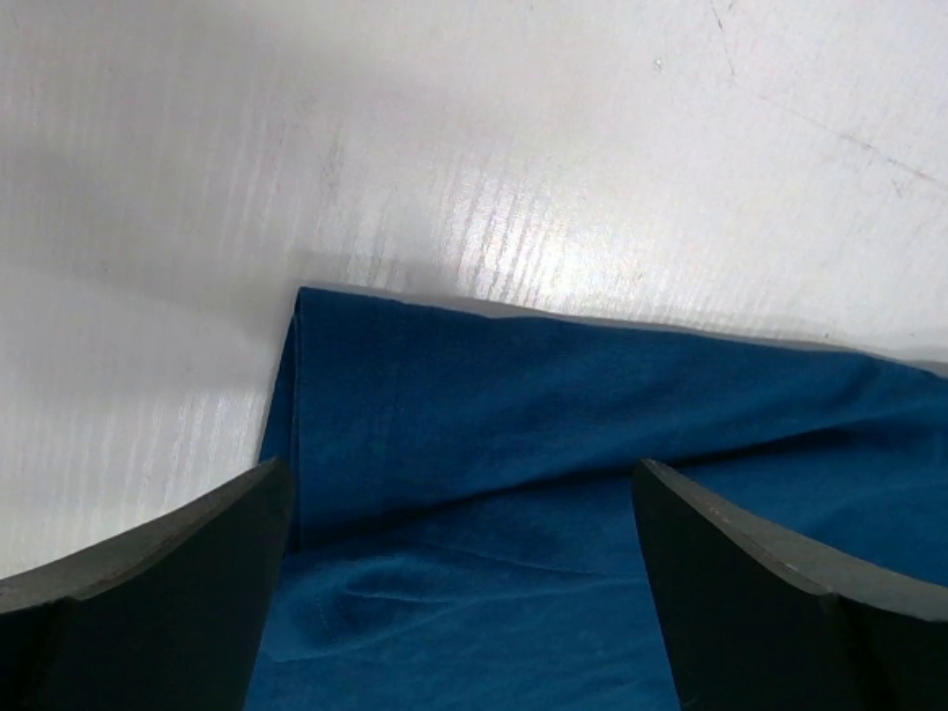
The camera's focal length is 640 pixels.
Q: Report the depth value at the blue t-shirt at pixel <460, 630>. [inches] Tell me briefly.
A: It's about 8.6 inches away.
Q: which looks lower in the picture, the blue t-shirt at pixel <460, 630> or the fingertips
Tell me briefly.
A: The blue t-shirt at pixel <460, 630> is lower in the picture.
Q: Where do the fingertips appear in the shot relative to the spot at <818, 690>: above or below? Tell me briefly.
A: In the shot, the fingertips are above the spot at <818, 690>.
